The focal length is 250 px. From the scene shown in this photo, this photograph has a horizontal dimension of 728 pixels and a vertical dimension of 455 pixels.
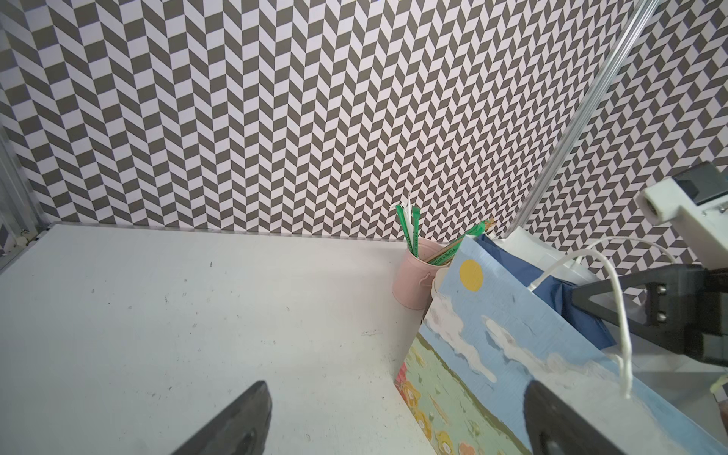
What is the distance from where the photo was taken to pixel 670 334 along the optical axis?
0.213m

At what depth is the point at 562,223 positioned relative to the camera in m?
0.827

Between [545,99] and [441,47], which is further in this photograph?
[545,99]

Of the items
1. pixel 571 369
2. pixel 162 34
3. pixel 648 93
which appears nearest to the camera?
pixel 571 369

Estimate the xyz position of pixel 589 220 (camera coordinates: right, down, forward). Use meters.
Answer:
(0.595, -0.083, 0.760)

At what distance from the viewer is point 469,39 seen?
554 millimetres

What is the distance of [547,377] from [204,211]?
0.662 m

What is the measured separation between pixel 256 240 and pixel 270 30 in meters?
0.375

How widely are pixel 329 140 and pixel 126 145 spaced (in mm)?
359

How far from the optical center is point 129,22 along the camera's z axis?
0.384 m

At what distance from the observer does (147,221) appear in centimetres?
52.6

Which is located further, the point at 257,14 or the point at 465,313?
the point at 257,14

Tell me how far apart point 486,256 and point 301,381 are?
0.305m

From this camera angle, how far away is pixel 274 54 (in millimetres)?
455

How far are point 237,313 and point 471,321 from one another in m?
0.371

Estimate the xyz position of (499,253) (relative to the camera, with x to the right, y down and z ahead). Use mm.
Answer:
(120, 5, 277)

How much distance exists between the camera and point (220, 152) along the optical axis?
0.506 meters

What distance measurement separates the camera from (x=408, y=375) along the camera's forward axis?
0.373m

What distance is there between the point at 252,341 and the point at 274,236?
27.2 centimetres

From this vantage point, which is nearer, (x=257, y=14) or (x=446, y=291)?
(x=446, y=291)

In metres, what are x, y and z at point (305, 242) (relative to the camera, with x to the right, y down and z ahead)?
(-0.208, -0.011, 0.621)

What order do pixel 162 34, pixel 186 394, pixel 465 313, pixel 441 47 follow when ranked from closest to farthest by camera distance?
pixel 465 313, pixel 186 394, pixel 162 34, pixel 441 47

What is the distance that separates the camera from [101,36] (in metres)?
0.383
